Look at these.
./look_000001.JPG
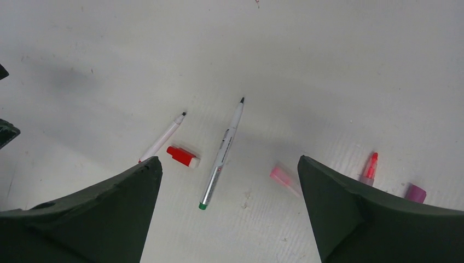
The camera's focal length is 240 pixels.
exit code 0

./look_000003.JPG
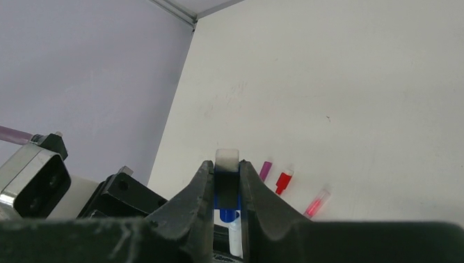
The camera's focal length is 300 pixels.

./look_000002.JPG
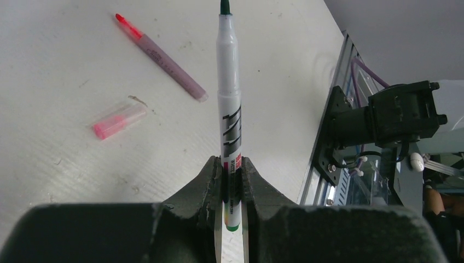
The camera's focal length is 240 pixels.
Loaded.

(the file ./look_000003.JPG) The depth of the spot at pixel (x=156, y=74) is 87.3 centimeters.
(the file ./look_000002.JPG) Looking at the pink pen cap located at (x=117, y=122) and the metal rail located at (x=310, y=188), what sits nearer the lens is the pink pen cap.
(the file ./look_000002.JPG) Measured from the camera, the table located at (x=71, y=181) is 15.9 centimeters away.
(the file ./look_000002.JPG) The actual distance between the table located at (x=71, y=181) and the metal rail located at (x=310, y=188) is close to 29.9 centimeters.
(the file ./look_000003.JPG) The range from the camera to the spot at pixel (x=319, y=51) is 49.3 centimeters.
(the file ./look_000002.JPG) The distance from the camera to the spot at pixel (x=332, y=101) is 44.2 centimeters.
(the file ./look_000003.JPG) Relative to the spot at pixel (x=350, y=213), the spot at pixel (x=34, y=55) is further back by 29.4 centimeters.
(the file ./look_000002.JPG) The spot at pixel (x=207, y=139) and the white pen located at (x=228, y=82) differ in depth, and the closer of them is the white pen located at (x=228, y=82).
